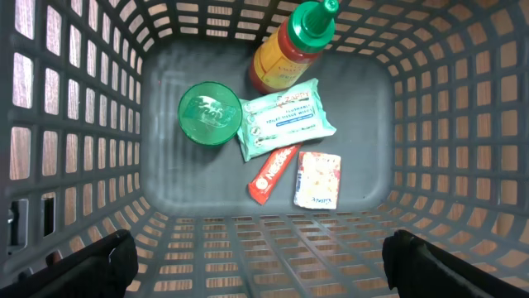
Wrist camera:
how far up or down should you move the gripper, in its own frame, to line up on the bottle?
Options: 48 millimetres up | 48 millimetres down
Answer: 48 millimetres up
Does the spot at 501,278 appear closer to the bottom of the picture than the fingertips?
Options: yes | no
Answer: yes
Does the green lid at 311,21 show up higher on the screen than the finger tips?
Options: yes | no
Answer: yes
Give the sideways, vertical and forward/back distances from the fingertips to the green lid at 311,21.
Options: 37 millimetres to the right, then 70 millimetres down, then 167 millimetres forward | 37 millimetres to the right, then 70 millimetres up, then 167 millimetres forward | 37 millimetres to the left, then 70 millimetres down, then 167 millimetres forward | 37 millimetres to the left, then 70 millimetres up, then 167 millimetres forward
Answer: 37 millimetres to the right, then 70 millimetres up, then 167 millimetres forward
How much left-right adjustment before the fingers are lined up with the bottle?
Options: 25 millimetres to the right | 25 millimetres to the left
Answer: 25 millimetres to the right
